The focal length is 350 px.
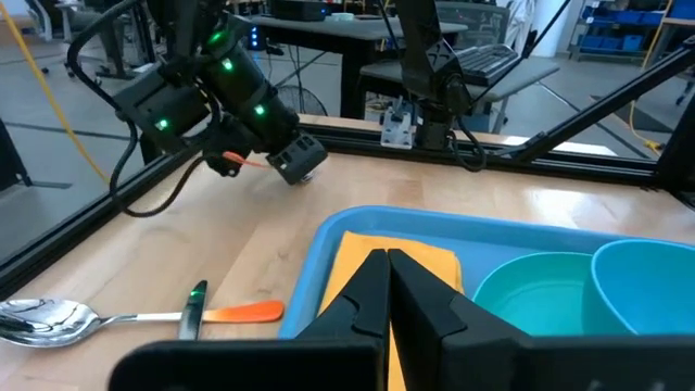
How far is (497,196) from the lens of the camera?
0.481 m

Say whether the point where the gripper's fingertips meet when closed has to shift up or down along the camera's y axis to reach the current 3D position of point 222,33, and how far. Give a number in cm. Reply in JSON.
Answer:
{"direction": "up", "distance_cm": 17.5}

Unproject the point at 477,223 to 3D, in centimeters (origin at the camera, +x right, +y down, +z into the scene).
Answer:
(13.8, 2.6, 38.1)

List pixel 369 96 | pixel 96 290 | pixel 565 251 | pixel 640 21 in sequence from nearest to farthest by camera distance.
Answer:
1. pixel 96 290
2. pixel 565 251
3. pixel 369 96
4. pixel 640 21

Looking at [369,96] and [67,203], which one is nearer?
[369,96]

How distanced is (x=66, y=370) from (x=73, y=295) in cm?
7.6

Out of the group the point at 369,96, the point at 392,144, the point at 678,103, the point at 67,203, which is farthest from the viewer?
the point at 678,103

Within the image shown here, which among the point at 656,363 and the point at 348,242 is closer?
the point at 656,363

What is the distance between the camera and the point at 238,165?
1.328ft

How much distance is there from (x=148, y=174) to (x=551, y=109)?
4.162m

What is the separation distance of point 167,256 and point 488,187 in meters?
0.414

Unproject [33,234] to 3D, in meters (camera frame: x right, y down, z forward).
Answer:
(-1.491, 0.164, 1.634)

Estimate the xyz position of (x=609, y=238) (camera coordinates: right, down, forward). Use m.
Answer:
(0.274, 0.041, 0.367)

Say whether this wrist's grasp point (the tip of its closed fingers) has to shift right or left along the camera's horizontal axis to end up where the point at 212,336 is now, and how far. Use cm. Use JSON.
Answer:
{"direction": "left", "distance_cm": 11.5}

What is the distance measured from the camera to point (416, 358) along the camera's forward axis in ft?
0.244

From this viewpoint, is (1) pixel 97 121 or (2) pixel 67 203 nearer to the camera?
(2) pixel 67 203

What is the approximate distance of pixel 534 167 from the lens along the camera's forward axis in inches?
21.35

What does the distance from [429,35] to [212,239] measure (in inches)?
14.95

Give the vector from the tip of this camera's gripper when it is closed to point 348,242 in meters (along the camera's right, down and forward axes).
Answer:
(-0.013, 0.024, 0.239)

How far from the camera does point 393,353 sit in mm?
251

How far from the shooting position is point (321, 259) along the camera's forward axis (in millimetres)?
324

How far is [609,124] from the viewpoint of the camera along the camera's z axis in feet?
11.401

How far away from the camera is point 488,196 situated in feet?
1.573

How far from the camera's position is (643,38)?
4.894m

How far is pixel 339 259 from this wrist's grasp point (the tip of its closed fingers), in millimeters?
225

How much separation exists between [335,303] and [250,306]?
24.2 centimetres

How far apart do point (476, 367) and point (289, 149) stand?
373 millimetres
